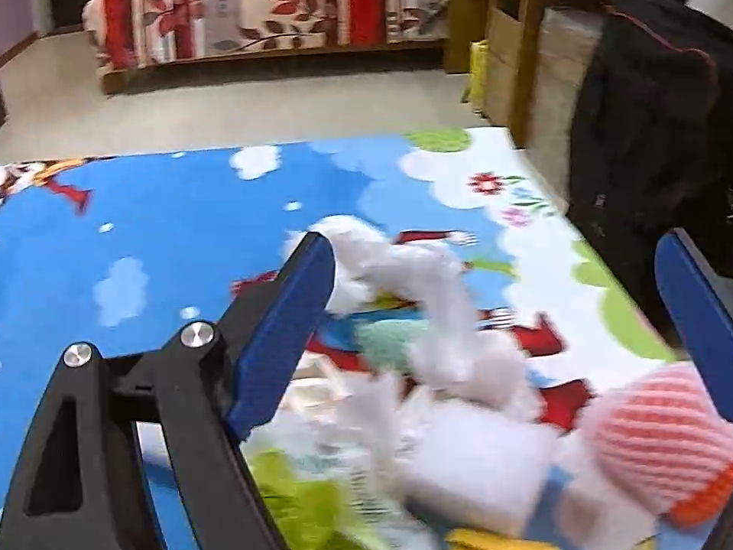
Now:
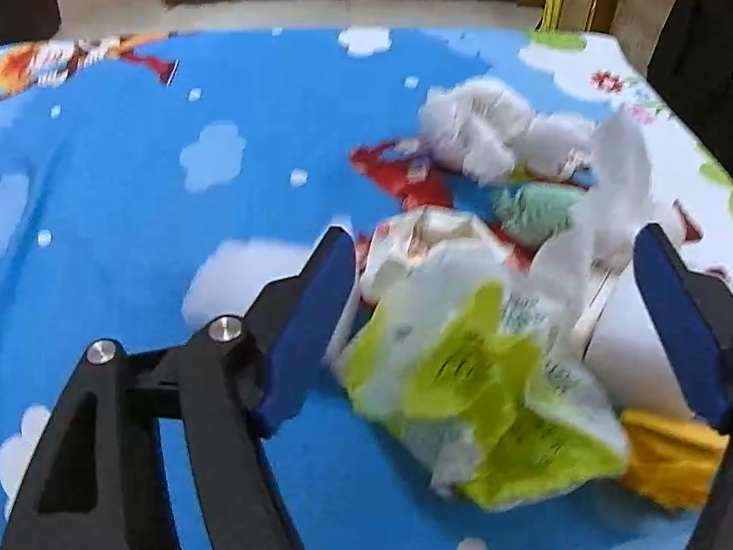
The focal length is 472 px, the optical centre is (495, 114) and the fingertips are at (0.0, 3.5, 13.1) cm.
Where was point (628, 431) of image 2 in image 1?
out of view
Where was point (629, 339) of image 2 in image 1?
[446, 473]
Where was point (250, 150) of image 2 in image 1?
[152, 284]
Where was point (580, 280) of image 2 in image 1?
[388, 428]
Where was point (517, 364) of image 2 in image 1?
[321, 500]
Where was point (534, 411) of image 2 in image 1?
[343, 535]
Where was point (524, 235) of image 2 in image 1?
[374, 366]
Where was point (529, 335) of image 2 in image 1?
[329, 479]
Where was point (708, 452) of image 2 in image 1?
out of view
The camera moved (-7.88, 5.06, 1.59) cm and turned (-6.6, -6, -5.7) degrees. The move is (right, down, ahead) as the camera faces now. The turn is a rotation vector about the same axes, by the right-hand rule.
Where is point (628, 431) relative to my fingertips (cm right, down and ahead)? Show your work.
Match in image 1: out of view, so can't triangulate
Depth by eye ≈ 16.5 cm
Right of the camera ≈ 5.8 cm
Down from the camera ≈ 13.8 cm
Offset = (right, down, depth) − fingertips = (5.8, 13.8, 16.5) − (0.0, 3.5, 13.1) = (5.8, 10.3, 3.4) cm
Between the fingers? no
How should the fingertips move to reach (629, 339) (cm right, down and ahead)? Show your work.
Match in image 1: (446, 473)
Lens distortion: too large to triangulate
Depth by eye ≈ 16.7 cm
Right of the camera ≈ 5.3 cm
Down from the camera ≈ 8.9 cm
Offset = (right, down, depth) − fingertips = (5.3, 8.9, 16.7) − (0.0, 3.5, 13.1) = (5.3, 5.4, 3.6) cm
Between the fingers? no
